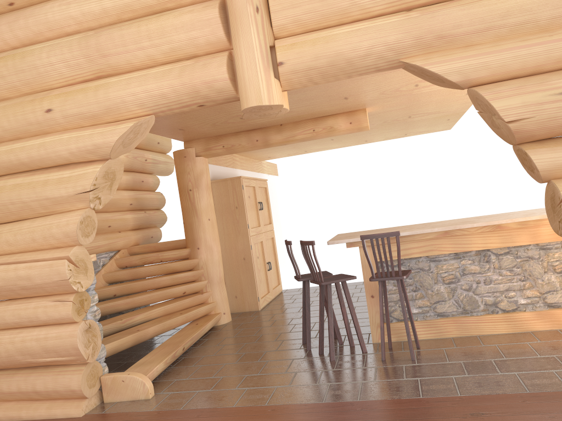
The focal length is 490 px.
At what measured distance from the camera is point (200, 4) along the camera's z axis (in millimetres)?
4353

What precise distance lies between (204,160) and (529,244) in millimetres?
4950

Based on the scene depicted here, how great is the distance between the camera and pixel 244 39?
162 inches

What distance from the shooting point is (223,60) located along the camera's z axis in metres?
4.28

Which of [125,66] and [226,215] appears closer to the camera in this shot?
[125,66]

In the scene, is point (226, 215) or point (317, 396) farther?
point (226, 215)

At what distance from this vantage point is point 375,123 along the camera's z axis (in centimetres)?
884

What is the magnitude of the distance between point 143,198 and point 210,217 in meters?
1.49

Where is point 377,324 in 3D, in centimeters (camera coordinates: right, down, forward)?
(113, 134, 569)

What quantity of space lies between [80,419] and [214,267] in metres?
3.63

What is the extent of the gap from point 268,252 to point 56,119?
575 cm

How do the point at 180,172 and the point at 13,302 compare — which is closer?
the point at 13,302

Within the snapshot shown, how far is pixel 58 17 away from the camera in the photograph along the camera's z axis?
185 inches

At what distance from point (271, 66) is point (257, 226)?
537 cm

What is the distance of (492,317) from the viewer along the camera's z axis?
5.40m

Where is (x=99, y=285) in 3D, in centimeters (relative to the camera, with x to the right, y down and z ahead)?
(-271, 113, 728)

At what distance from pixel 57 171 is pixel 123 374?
215 centimetres

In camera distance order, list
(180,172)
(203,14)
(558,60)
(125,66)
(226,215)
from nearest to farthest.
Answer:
(558,60) < (203,14) < (125,66) < (180,172) < (226,215)

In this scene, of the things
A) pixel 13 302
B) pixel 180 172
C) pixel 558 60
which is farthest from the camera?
pixel 180 172

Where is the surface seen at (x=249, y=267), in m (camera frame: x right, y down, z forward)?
(-0.55, 1.02, 8.63)

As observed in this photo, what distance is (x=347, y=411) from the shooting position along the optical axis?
3.93 meters

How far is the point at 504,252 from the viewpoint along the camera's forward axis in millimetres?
5402

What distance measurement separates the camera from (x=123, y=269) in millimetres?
7680
